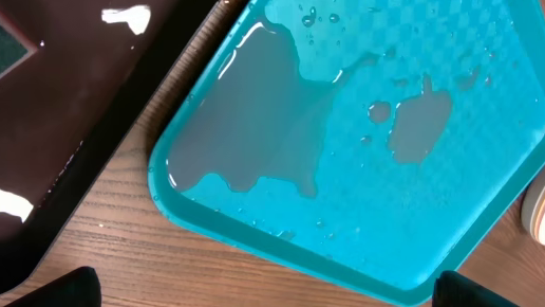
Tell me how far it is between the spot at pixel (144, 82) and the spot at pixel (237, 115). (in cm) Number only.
6.7
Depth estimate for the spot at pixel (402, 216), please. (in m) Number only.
0.358
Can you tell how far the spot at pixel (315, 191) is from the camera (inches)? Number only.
11.3
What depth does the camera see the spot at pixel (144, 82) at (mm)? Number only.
180
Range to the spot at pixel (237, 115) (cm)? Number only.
22.9
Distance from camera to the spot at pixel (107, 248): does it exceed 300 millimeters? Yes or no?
No.
